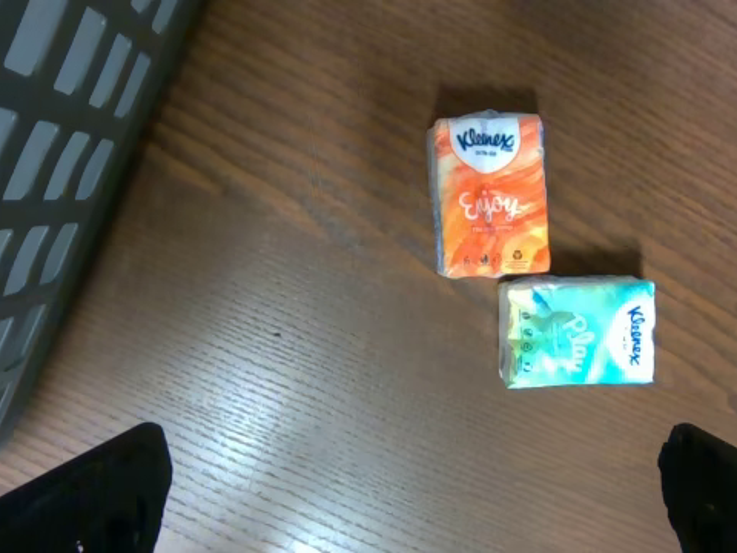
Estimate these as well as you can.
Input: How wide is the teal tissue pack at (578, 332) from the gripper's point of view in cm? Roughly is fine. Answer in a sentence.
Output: I'd estimate 5 cm.
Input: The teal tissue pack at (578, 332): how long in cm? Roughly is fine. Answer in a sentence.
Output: It's about 7 cm long.
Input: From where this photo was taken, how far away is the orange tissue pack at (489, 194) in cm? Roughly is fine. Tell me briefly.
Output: Somewhere near 23 cm.
